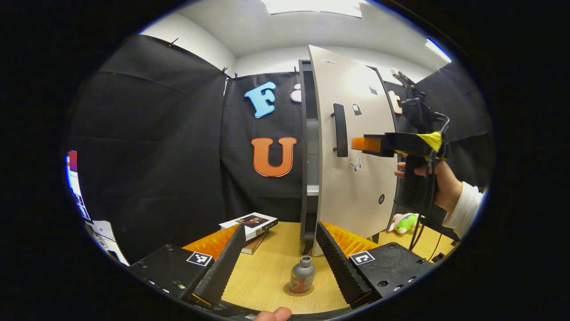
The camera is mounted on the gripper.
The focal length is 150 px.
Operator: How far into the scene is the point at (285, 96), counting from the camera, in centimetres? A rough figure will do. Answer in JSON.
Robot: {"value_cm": 101}
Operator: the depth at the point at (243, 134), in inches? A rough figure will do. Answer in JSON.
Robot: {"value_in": 39}
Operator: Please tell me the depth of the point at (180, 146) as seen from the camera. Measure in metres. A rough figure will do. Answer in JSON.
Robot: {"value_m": 0.68}
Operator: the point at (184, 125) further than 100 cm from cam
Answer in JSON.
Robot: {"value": false}
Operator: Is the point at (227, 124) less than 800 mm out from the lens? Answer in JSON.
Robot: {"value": false}
